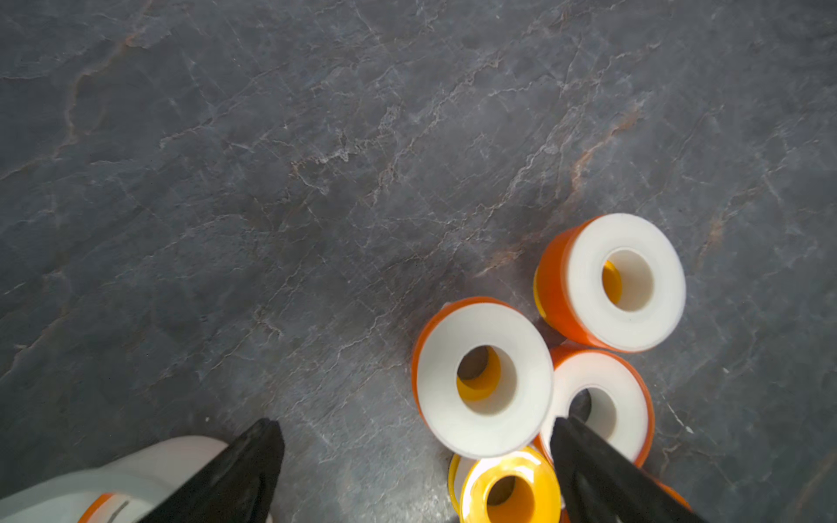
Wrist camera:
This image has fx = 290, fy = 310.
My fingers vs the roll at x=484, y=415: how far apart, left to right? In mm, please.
right by 33
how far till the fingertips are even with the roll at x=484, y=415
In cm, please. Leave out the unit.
3.3
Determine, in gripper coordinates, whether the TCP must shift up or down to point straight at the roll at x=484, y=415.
down
